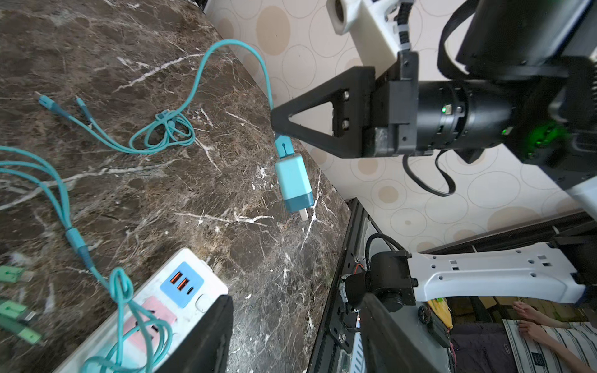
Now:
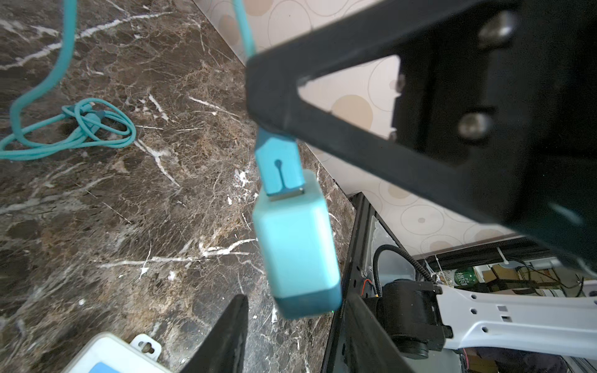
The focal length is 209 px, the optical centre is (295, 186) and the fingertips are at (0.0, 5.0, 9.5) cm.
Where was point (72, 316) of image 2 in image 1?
[162, 239]
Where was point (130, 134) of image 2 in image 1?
[191, 135]
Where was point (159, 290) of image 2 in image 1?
[209, 236]
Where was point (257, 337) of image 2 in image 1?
[273, 285]
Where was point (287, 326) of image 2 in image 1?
[295, 283]
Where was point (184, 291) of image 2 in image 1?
[225, 241]
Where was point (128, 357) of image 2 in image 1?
[198, 264]
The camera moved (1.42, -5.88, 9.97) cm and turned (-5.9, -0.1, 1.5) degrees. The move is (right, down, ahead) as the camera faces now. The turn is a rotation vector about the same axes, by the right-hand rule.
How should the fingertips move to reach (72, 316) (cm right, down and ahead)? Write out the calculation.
In image 1: (162, 239)
Lens distortion: small
Corrected for the turn = (162, 239) rotated by (5.9, 0.1, -1.5) degrees = (166, 220)
Parallax in y = 220 - 316 = -96 px
Pixels from centre = 220 - 186 = 34 px
Depth = (focal length × move down - pixels from centre × move ahead) / parallax = (209 × (-5.88) - 34 × 9.97) / (-96) = (-1228.92 - 338.98) / (-96) = -1567.9 / (-96) = 16.3 cm
Right of the camera ≈ -17.5 cm
Down from the camera ≈ 9.5 cm
Offset = (right, down, depth) - fingertips = (-17.5, 9.5, 16.3) - (0.0, 5.0, 9.5) = (-17.5, 4.5, 6.8) cm
Would closing now pinch that exact spot? no
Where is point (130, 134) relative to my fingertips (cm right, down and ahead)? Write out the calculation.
In image 1: (191, 135)
Lens distortion: small
Corrected for the turn = (191, 135) rotated by (5.9, 0.1, -1.5) degrees = (187, 114)
Parallax in x = 187 - 130 = 57 px
Pixels from centre = 187 - 295 = -108 px
Depth = (focal length × move right - pixels from centre × move ahead) / parallax = (209 × 1.42 - (-108) × 9.97) / 57 = (296.78 - (-1076.76)) / 57 = 1373.54 / 57 = 24.1 cm
Right of the camera ≈ -19.0 cm
Down from the camera ≈ -5.6 cm
Offset = (right, down, depth) - fingertips = (-19.0, -5.6, 24.1) - (0.0, 5.0, 9.5) = (-19.0, -10.6, 14.6) cm
Would closing now pinch that exact spot? no
